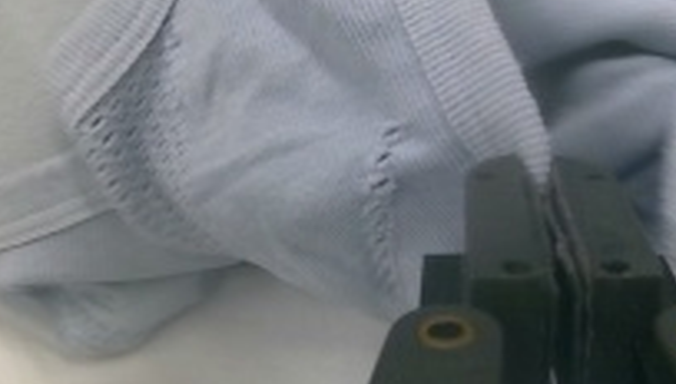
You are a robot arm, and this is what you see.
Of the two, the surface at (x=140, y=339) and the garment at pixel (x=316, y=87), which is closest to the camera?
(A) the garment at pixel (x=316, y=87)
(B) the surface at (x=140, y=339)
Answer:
A
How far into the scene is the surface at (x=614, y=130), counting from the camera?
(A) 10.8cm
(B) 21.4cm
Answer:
A
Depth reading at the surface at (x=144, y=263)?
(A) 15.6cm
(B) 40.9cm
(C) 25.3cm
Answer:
A
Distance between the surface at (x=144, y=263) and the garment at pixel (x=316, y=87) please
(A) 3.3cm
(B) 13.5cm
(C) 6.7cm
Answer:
C
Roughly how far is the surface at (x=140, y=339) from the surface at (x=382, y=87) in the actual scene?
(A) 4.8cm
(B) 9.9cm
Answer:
B
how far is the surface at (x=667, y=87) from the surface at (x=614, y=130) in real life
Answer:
1.4cm
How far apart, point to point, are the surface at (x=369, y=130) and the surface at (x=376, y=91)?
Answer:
0.6cm
